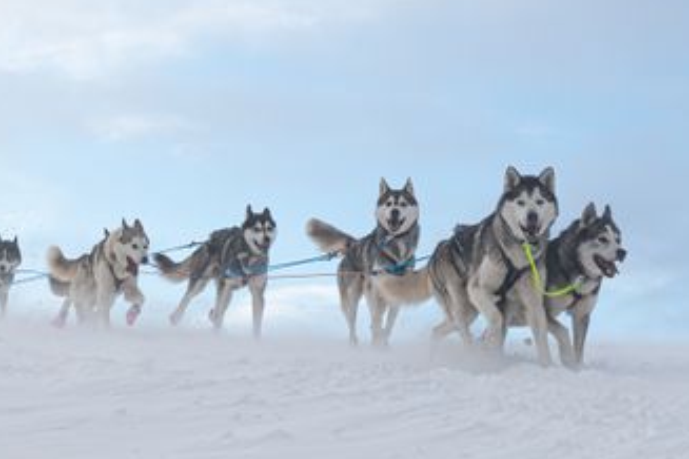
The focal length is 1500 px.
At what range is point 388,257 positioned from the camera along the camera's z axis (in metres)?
12.8

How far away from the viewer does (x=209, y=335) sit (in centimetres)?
1330

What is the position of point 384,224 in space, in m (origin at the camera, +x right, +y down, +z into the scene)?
(0.34, -0.05, 12.96)

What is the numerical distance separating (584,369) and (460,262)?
3.81 feet

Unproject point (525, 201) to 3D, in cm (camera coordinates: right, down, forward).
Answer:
(124, -19, 1028)

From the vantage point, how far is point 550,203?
1034 cm

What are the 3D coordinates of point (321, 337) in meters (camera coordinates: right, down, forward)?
(-0.21, 0.98, 13.65)

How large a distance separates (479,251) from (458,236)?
0.49 meters

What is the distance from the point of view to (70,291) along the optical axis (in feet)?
49.9

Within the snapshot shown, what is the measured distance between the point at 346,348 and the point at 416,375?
3.59 metres

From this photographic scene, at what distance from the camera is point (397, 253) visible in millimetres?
12830

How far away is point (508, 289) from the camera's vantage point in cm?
1049

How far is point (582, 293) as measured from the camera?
1045 cm

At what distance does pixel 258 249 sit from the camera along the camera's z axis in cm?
1420

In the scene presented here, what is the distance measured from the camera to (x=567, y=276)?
34.0 feet
